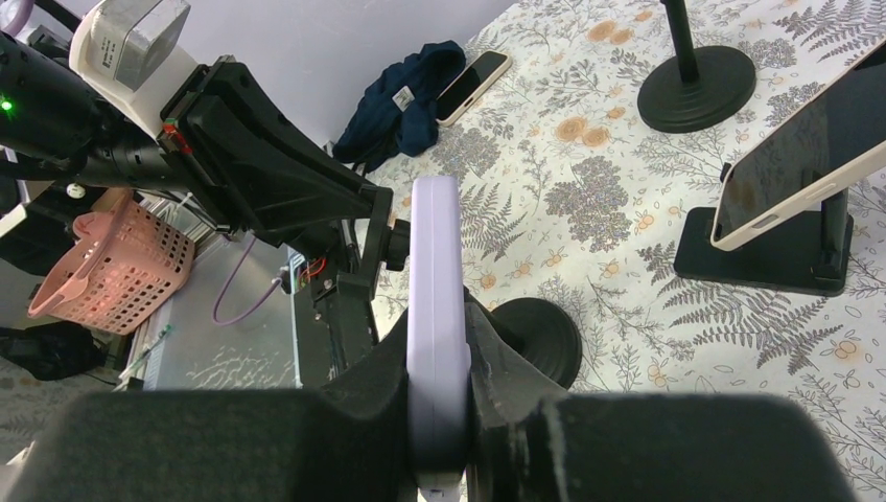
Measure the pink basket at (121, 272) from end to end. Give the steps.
Physical size ≈ 26.2 cm
Edge pixels: (90, 326), (150, 214)
Apparent size = √((150 − 90)² + (326 − 214)²) = 127 px
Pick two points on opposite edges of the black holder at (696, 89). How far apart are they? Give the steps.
Physical size ≈ 10.0 cm
Edge pixels: (663, 63), (754, 86)
Apparent size = √((754 − 663)² + (86 − 63)²) = 94 px
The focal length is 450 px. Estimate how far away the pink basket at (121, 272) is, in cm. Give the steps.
Distance = focal length × physical size ÷ apparent size = 450 × 26.2 ÷ 127 = 92.8 cm
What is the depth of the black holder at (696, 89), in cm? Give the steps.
Distance = focal length × physical size ÷ apparent size = 450 × 10.0 ÷ 94 = 47.9 cm
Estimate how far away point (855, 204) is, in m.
0.347
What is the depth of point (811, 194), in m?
0.237
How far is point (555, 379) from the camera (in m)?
0.391
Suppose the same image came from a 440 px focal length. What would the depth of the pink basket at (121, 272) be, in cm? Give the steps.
Distance = focal length × physical size ÷ apparent size = 440 × 26.2 ÷ 127 = 90.8 cm
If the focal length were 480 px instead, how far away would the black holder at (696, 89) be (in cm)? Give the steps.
Distance = focal length × physical size ÷ apparent size = 480 × 10.0 ÷ 94 = 51.1 cm
